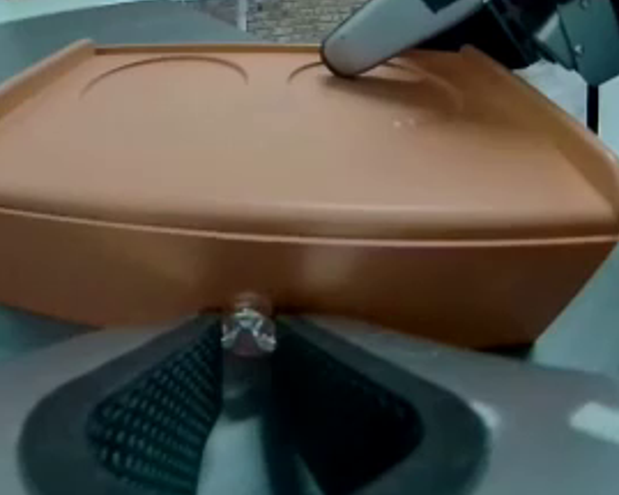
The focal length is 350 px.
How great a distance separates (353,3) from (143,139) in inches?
102.80

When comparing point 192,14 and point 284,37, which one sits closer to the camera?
point 192,14

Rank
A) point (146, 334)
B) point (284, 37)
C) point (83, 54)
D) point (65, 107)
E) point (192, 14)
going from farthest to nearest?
point (284, 37)
point (192, 14)
point (83, 54)
point (65, 107)
point (146, 334)

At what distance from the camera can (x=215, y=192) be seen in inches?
3.73

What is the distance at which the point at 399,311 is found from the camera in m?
0.118

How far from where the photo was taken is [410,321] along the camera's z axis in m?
0.131

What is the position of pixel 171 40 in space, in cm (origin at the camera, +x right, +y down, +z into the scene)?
(-18.8, -28.3, 39.5)

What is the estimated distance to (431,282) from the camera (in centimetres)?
10.5

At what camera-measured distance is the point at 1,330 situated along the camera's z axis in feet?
0.378

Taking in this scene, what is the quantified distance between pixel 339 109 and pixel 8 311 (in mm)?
168

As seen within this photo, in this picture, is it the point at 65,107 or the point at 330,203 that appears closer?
the point at 330,203

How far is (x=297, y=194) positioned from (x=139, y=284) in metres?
0.067

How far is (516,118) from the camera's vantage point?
0.429 ft

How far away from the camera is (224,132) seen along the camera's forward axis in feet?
0.354

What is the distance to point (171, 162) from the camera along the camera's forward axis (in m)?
0.095

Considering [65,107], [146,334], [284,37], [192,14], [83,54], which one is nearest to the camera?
[146,334]

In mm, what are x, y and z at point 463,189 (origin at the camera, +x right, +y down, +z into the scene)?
(45, -15, 99)

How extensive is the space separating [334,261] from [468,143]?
6.5 cm

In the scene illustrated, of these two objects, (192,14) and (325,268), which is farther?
(192,14)

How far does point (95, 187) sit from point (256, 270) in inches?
2.16

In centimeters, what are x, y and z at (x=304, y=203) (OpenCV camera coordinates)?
(-0.1, -1.1, 9.0)

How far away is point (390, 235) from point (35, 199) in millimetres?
100

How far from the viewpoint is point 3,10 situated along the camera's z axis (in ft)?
2.113
